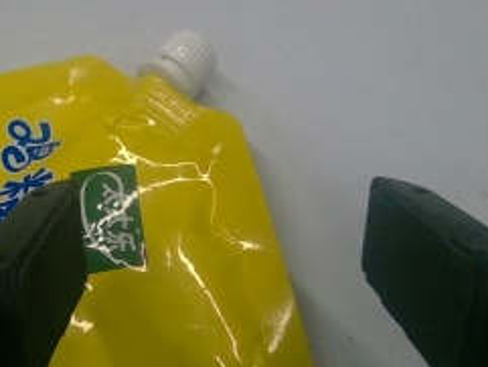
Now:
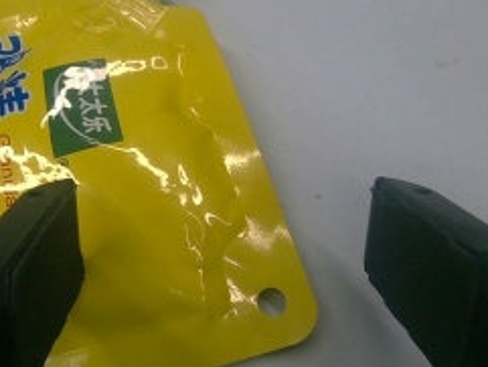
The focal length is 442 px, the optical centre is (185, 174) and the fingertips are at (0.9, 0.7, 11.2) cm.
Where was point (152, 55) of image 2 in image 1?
[184, 163]
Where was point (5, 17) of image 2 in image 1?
[37, 102]
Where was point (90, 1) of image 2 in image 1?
[124, 95]
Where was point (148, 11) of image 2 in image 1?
[182, 111]
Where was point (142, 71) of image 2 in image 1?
[173, 182]
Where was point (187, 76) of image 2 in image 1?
[219, 189]
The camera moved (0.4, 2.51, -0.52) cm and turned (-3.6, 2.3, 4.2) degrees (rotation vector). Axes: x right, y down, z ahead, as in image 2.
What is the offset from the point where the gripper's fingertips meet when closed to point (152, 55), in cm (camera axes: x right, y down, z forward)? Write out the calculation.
Match in image 1: (184, 163)
Lens distortion: small
Corrected for the turn = (184, 163) rotated by (3.6, -2.3, -4.2) degrees = (164, 136)
Disparity in y = 136 - 55 = 81 px
Pixels from centre = 136 - 174 = -38 px
Depth = (focal length * move down - pixels from centre * move ahead) / disparity = (442 * 2.51 - (-38) * (-0.52)) / 81 = (1109.42 - 19.76) / 81 = 1089.66 / 81 = 13.5 cm
Right of the camera = (x - centre x) * depth / focal length = (152 - 185) * 13.5 / 442 = -1.0 cm
Down from the camera = (y - centre y) * depth / focal length = (55 - 174) * 13.5 / 442 = -3.6 cm
From the fingertips = (right, down, depth) - fingertips = (-1.0, -3.6, 13.5) - (0.9, 0.7, 11.2) = (-1.9, -4.3, 2.3) cm
Between the fingers? no
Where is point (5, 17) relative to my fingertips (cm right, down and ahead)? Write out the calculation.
Match in image 1: (37, 102)
Lens distortion: small
Corrected for the turn = (37, 102) rotated by (3.6, -2.3, -4.2) degrees = (9, 84)
Disparity in y = 84 - 17 = 67 px
Pixels from centre = 84 - 174 = -90 px
Depth = (focal length * move down - pixels from centre * move ahead) / disparity = (442 * 2.51 - (-90) * (-0.52)) / 67 = (1109.42 - 46.8) / 67 = 1062.62 / 67 = 15.9 cm
Right of the camera = (x - centre x) * depth / focal length = (5 - 185) * 15.9 / 442 = -6.5 cm
Down from the camera = (y - centre y) * depth / focal length = (17 - 174) * 15.9 / 442 = -5.6 cm
From the fingertips = (right, down, depth) - fingertips = (-6.5, -5.6, 15.9) - (0.9, 0.7, 11.2) = (-7.4, -6.3, 4.7) cm
Between the fingers? no
